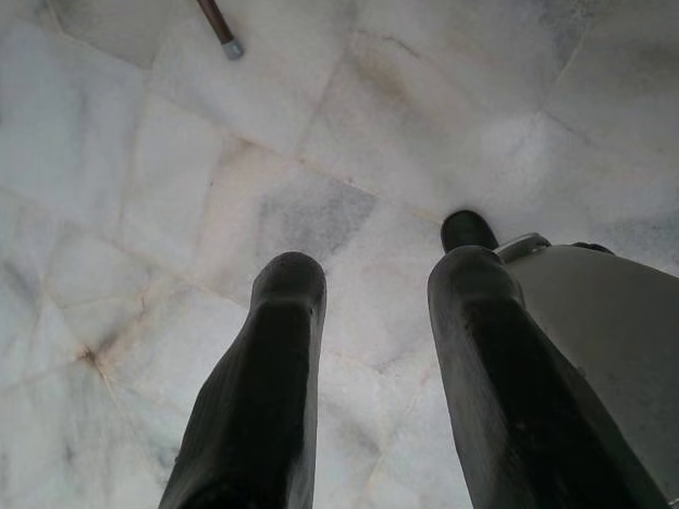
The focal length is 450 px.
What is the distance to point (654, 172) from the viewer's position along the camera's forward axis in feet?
1.781

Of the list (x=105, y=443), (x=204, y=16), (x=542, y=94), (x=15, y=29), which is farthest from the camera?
(x=105, y=443)

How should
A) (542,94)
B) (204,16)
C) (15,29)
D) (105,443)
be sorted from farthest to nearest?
(105,443), (15,29), (204,16), (542,94)

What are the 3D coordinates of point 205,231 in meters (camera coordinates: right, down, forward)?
(-0.203, -0.035, 0.674)

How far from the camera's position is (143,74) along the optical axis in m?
0.659

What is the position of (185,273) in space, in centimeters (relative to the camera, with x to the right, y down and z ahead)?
(-24.0, 3.0, 69.3)

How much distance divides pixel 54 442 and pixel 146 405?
0.219 meters

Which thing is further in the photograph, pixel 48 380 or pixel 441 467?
pixel 48 380

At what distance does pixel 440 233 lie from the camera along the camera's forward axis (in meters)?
0.602

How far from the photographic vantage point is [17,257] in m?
0.760

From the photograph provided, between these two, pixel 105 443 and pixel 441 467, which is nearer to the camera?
pixel 441 467

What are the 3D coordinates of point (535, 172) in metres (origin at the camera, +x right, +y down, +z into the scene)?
(0.253, -0.106, 0.567)

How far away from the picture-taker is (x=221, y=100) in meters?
0.638

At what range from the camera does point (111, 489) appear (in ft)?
2.619

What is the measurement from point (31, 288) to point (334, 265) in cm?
53.9

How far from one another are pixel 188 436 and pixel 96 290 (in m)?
0.768

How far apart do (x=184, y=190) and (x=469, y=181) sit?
0.415 m

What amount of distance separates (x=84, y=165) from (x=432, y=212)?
0.546 meters

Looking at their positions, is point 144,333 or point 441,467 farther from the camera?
point 144,333

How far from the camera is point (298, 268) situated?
0.302ft

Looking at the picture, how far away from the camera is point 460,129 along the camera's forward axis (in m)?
0.576

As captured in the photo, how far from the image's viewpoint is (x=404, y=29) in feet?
1.905

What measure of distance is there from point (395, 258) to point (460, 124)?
197 millimetres
